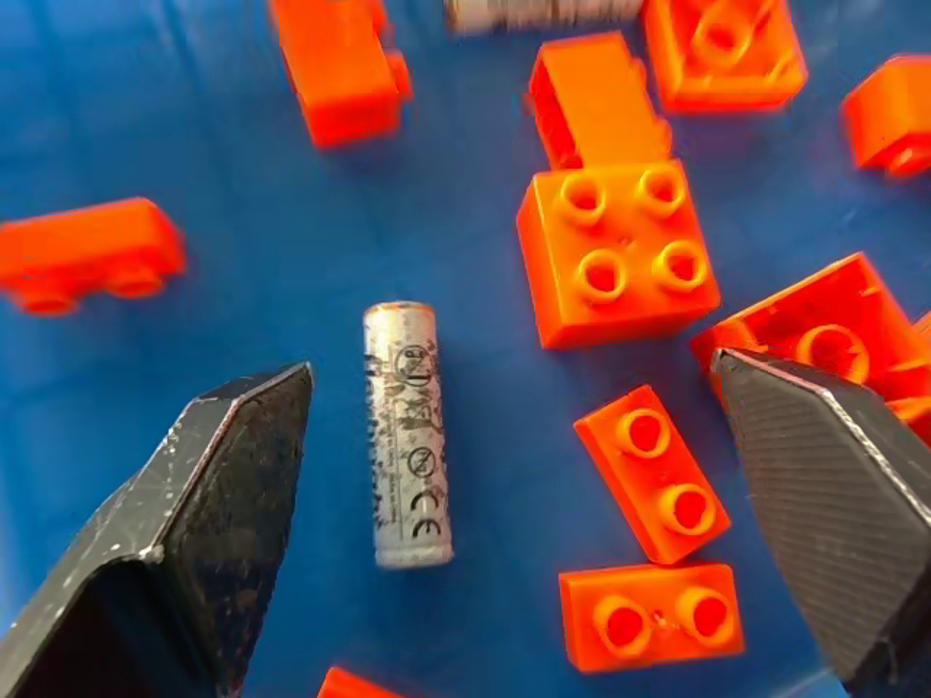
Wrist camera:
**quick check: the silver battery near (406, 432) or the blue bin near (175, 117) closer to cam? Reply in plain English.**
Of the silver battery near (406, 432) and the blue bin near (175, 117), the shallower in depth is the silver battery.

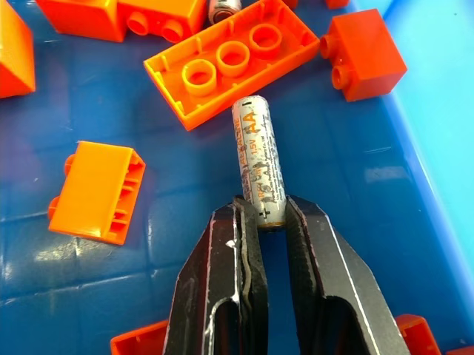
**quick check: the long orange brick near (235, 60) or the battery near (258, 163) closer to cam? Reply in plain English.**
Of the long orange brick near (235, 60) and the battery near (258, 163), the shallower in depth is the battery.

